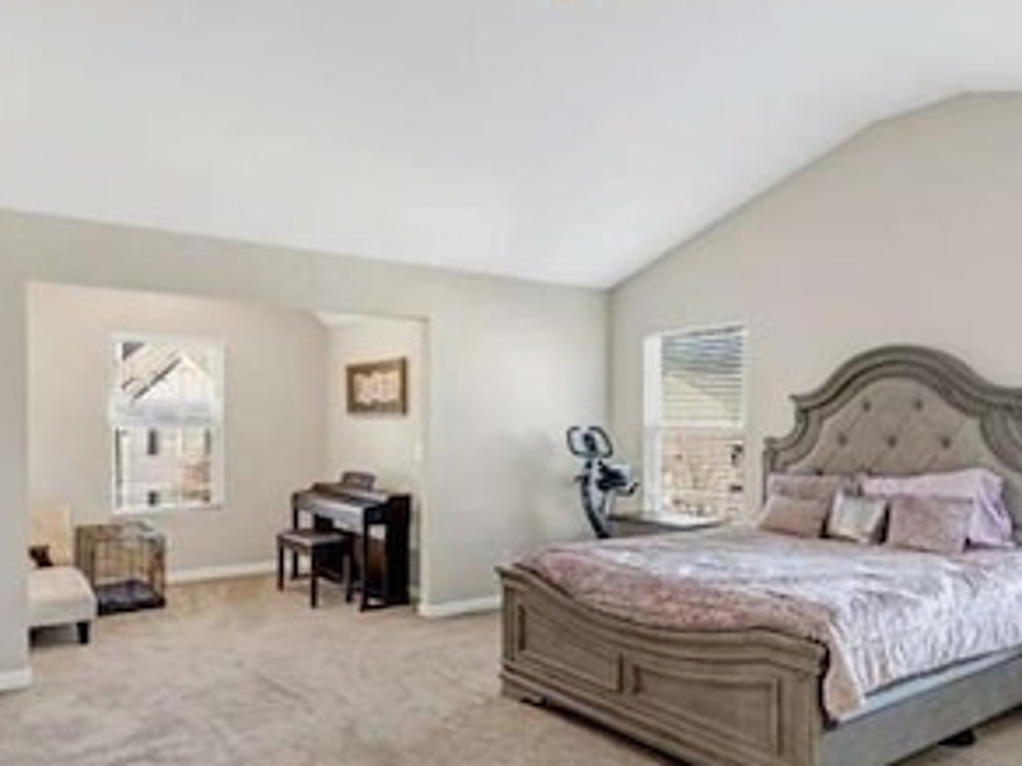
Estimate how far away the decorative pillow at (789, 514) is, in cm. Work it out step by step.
Edge pixels: (761, 512), (827, 519)
Physical span ~ 36.5 cm
Span in the image = sqrt((827 - 761)**2 + (519 - 512)**2) = 66 px
Focal length ~ 910 px
Distance = focal length * physical span / span in the image = 910 * 36.5 / 66 = 503.3 cm
